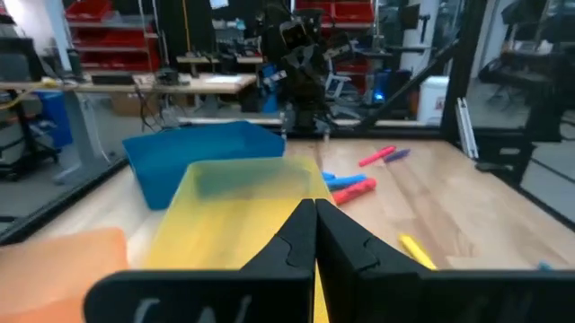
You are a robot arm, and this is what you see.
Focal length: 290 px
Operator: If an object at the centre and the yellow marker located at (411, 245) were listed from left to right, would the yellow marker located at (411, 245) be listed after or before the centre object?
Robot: After
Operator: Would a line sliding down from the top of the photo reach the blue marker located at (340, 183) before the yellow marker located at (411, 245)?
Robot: Yes
